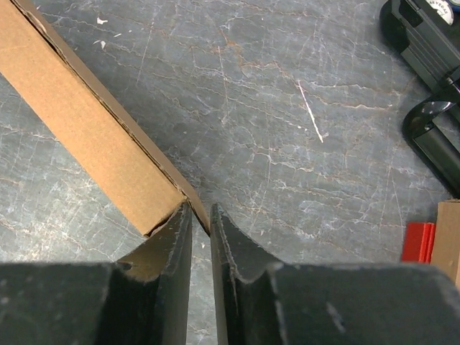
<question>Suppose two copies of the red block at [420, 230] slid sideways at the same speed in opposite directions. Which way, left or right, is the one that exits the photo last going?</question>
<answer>left</answer>
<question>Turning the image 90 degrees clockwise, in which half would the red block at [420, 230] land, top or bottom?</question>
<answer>bottom</answer>
